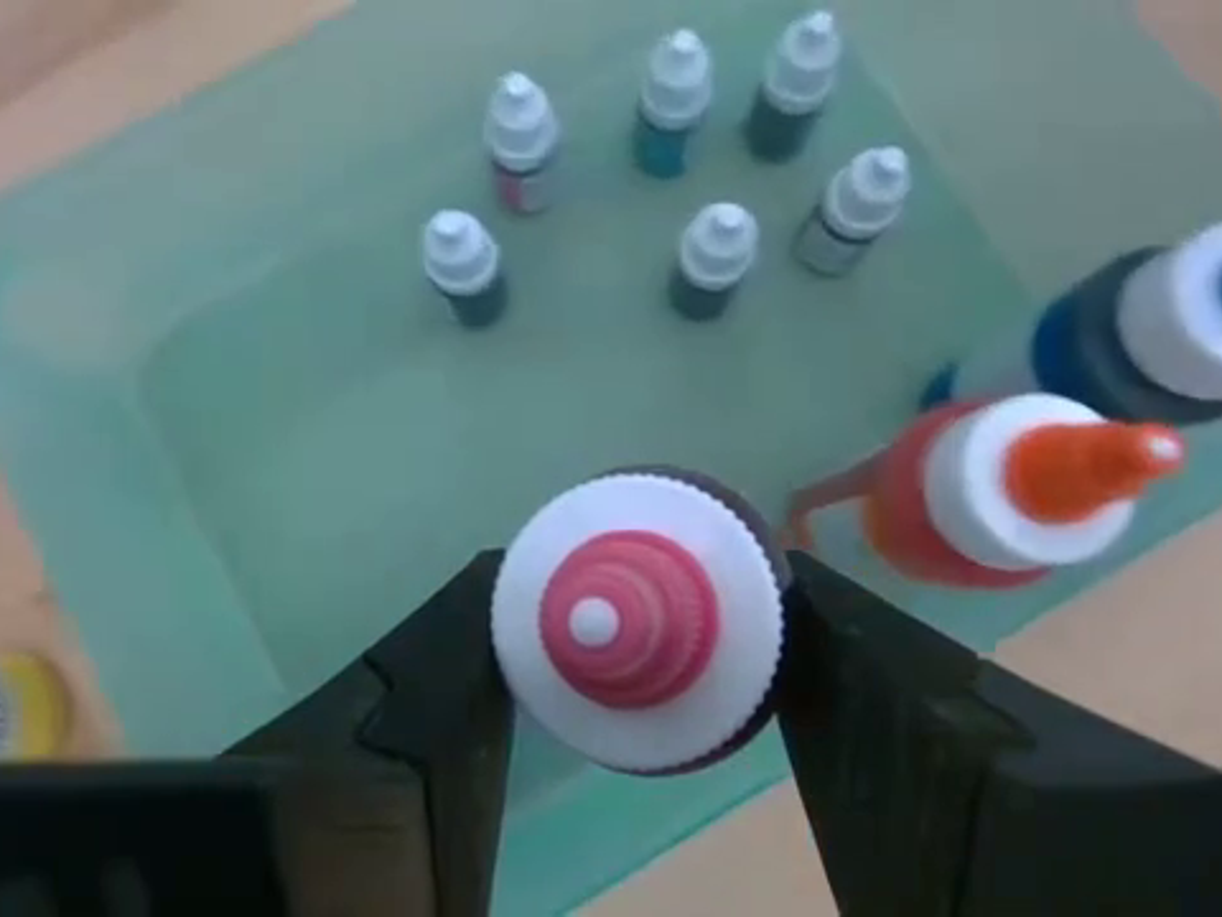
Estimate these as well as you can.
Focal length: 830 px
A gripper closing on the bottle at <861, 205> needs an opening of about 0.019 m.
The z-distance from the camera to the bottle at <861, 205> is 0.206 m.
